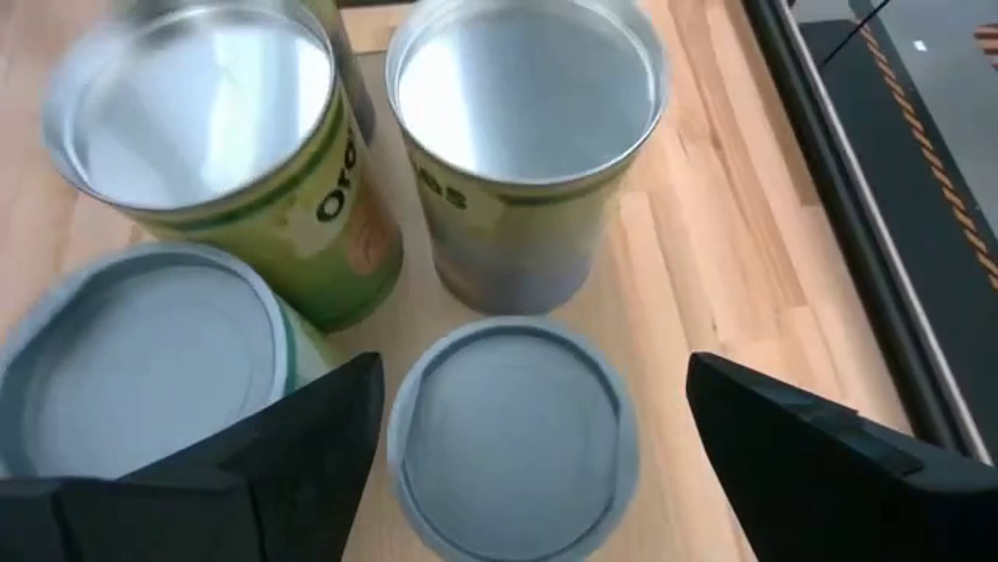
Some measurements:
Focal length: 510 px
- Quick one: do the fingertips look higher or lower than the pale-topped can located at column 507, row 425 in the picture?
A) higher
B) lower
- A
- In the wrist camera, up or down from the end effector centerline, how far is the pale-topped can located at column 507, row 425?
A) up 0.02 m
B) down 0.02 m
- B
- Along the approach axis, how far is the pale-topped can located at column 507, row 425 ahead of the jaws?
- 0.01 m.
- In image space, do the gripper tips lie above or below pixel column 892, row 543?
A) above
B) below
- A
